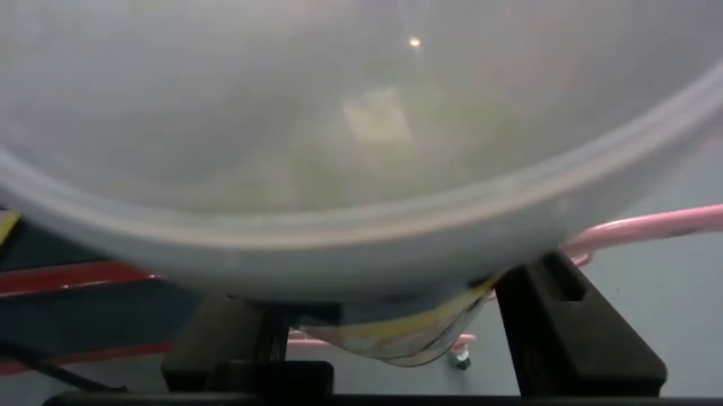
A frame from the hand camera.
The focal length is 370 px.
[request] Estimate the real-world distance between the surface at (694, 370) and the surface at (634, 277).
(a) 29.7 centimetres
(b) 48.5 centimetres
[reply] (a) 29.7 centimetres
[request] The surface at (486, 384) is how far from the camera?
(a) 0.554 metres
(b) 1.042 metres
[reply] (b) 1.042 metres
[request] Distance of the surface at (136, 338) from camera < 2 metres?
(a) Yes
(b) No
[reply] (a) Yes
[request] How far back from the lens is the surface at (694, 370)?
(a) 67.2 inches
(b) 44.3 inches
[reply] (b) 44.3 inches
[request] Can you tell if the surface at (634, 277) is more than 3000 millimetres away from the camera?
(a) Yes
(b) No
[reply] (b) No
